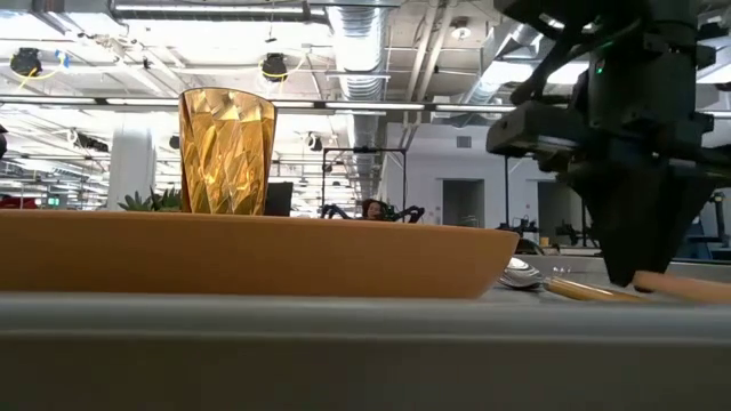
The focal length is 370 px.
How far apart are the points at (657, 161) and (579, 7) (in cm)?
10.7
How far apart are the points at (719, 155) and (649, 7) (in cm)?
10.0
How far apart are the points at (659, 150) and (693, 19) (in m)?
0.08
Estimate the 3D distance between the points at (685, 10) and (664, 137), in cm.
7.5
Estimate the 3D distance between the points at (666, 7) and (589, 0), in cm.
5.0
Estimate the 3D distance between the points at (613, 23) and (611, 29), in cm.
0.3
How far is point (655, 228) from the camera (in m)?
0.23
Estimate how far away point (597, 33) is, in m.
0.25
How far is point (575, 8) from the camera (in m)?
0.22
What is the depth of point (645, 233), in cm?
23.3
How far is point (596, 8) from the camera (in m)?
0.22
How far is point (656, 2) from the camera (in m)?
0.22
